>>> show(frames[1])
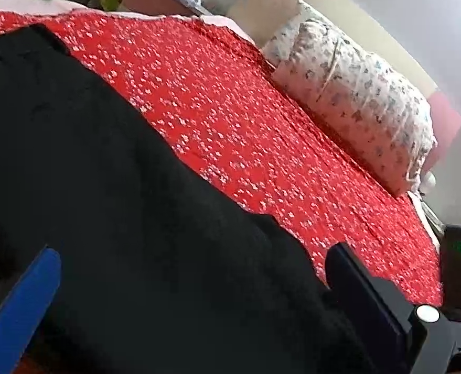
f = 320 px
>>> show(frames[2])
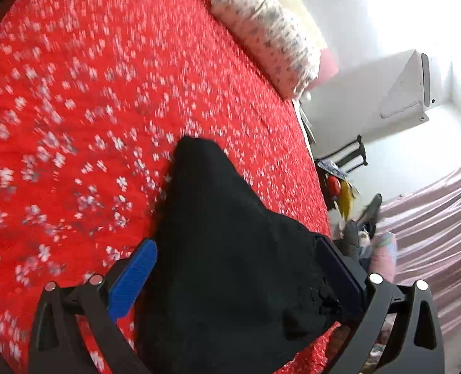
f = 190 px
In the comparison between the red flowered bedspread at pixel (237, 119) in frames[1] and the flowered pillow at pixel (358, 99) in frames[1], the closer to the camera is the red flowered bedspread.
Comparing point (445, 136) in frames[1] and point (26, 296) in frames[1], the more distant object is point (445, 136) in frames[1].
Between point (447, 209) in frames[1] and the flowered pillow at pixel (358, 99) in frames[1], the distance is 138.4 centimeters.
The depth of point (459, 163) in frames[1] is 171.8 centimeters.
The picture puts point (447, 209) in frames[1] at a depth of 183.1 centimeters.
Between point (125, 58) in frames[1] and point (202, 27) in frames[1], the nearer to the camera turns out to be point (125, 58) in frames[1].
